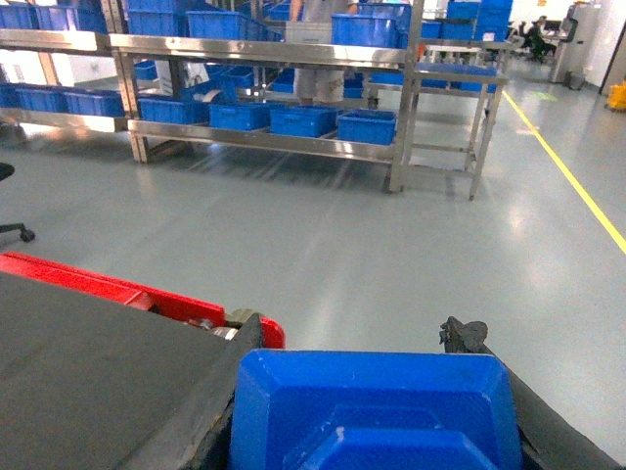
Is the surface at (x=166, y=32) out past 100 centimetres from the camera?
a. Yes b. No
a.
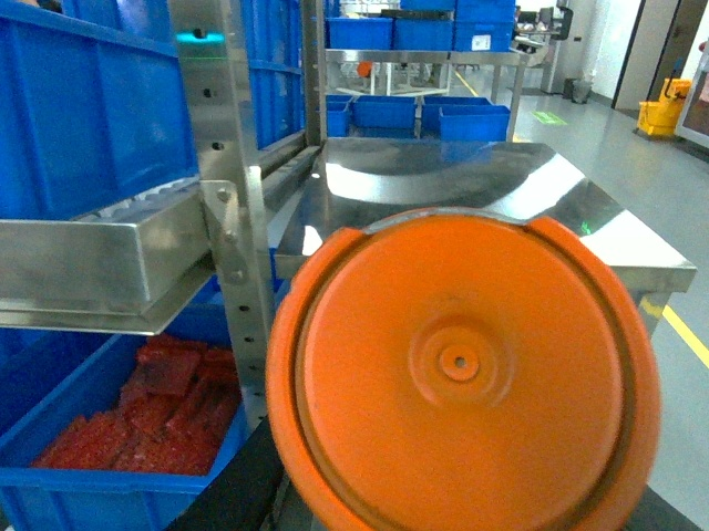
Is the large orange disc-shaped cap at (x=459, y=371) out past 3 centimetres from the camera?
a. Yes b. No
a.
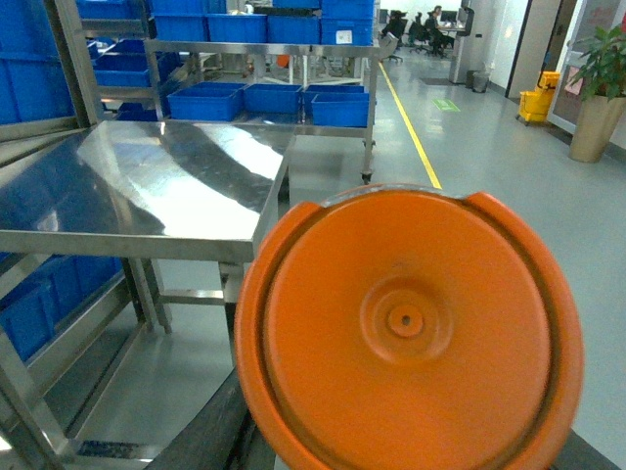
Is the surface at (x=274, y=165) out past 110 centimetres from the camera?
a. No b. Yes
a.
